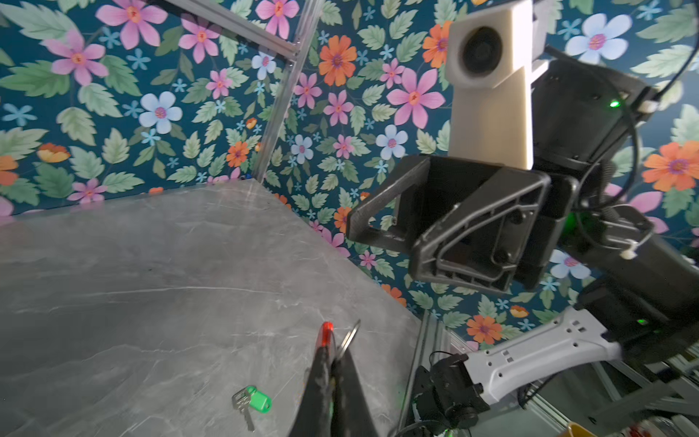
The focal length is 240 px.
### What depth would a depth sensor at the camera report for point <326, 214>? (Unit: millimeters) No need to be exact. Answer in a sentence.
It's about 844 mm away.

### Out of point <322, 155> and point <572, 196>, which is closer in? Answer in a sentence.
The nearer one is point <572, 196>.

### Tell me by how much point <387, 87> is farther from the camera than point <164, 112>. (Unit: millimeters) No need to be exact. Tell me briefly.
Just about 118 mm.

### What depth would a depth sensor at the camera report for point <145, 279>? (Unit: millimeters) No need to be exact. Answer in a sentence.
It's about 435 mm away.

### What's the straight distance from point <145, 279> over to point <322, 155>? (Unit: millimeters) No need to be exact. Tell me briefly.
approx 554 mm

